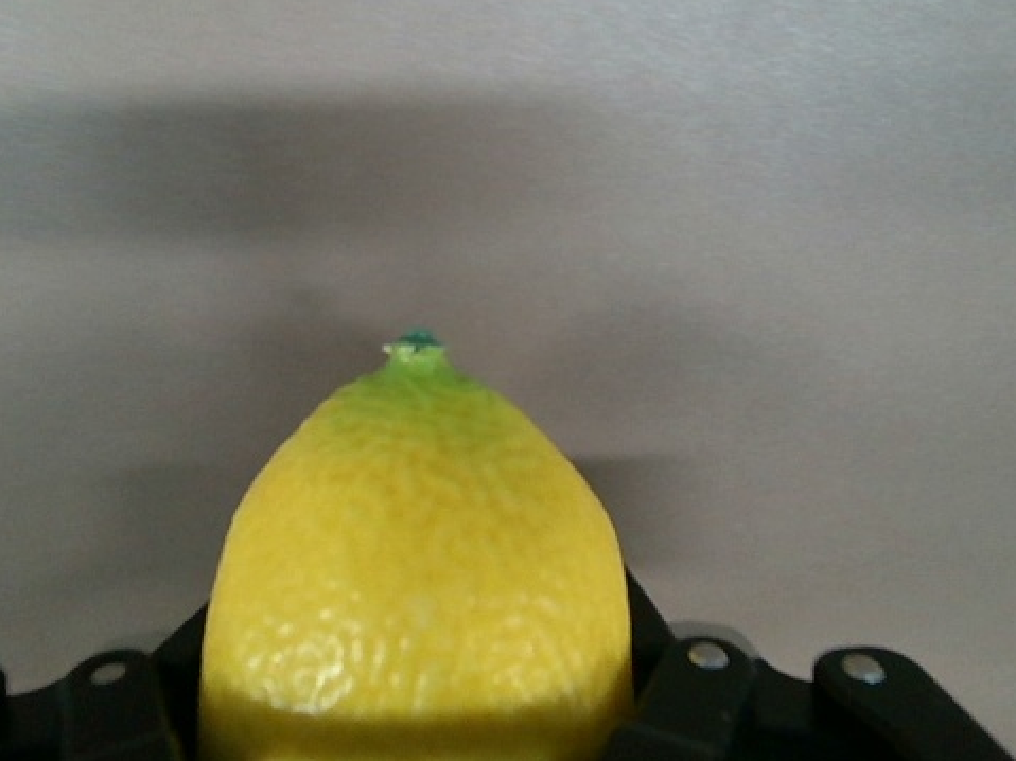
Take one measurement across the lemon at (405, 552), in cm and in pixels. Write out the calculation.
True span ≈ 5.5 cm
Edges: (223, 552), (618, 552)
Apparent span = 618 - 223 = 395 px
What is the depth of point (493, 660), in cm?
9.4
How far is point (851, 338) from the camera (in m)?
0.18
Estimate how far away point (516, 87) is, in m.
0.17
